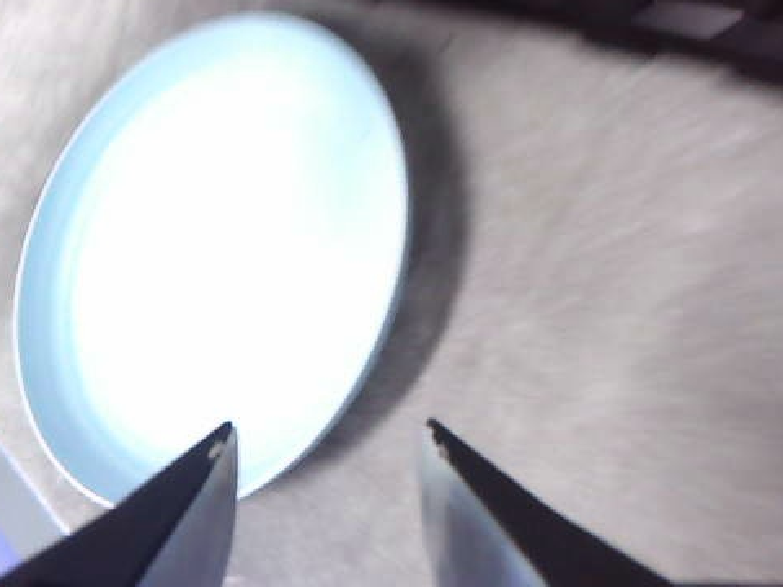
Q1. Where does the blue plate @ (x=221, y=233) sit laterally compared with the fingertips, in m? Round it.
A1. It's 0.05 metres to the left.

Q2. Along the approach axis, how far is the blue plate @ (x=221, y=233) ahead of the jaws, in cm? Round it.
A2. Looks like 19 centimetres.

